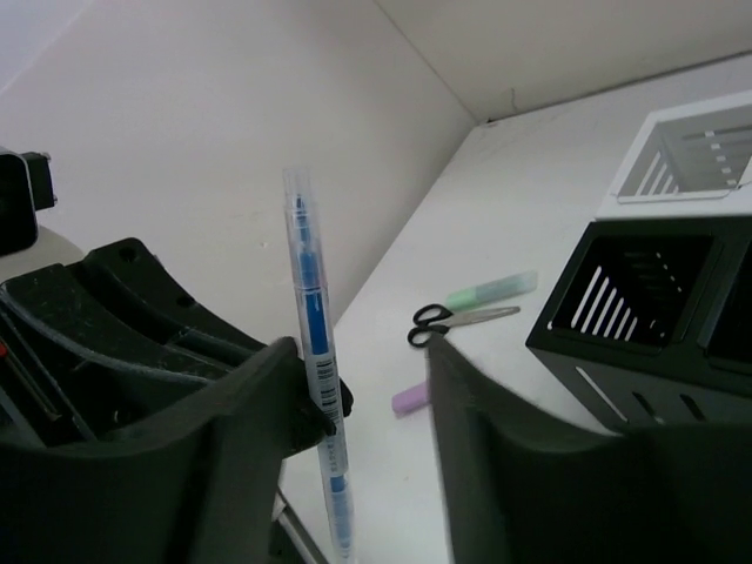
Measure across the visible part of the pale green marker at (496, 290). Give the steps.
Real size ≈ 11.6 cm
Edges: (444, 305), (536, 279)
Size in pixels = √((536 − 444)² + (305 − 279)²) = 96 px
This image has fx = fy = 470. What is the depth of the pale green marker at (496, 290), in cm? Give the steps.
Distance from the camera = focal length × real size ÷ size in pixels = 470 × 11.6 ÷ 96 = 56.8 cm
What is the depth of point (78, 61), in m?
0.616
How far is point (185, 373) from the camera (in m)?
0.153
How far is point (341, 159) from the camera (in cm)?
80.6
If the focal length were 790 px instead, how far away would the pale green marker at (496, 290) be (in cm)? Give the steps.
Distance from the camera = focal length × real size ÷ size in pixels = 790 × 11.6 ÷ 96 = 95.5 cm
